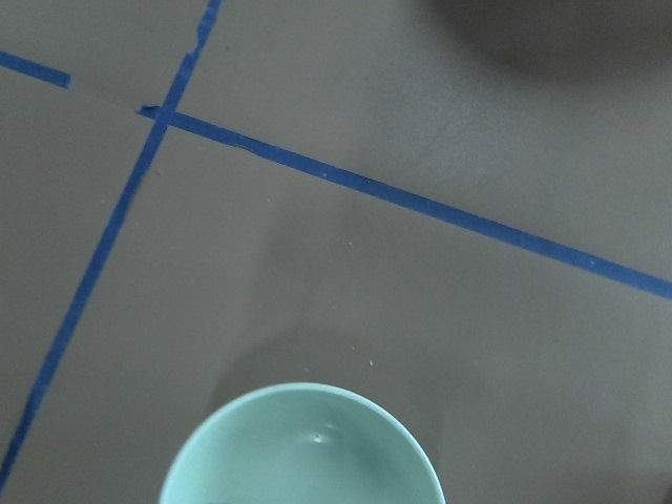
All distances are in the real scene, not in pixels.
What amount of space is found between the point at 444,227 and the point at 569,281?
0.08 m

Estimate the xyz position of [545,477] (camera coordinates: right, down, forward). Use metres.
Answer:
(0.117, 0.128, 0.273)

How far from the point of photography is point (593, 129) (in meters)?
0.30

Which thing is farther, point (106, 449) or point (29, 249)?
point (29, 249)

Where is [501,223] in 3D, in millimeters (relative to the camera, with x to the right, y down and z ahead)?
(100, -17, 295)

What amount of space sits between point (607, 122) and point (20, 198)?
376mm

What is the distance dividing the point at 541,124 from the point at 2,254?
351mm

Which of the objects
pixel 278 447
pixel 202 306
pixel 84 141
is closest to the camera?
pixel 278 447

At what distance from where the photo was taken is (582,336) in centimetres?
28.3

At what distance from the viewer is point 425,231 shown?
0.974 ft

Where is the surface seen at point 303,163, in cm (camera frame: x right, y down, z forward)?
(-2.1, -5.5, 30.7)

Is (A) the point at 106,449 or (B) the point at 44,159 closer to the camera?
(A) the point at 106,449

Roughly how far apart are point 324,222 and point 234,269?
6.3 centimetres

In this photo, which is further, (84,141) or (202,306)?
(84,141)

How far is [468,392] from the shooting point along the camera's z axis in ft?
0.93

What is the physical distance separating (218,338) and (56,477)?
12.5 cm

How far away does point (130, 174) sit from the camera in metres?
0.31

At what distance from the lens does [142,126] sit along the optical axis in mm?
317

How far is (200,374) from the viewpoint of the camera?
0.955ft

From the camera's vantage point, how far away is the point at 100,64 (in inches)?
12.80

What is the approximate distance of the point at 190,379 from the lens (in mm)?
291

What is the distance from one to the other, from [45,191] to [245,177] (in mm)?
131

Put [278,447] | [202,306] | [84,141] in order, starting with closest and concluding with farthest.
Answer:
[278,447], [202,306], [84,141]
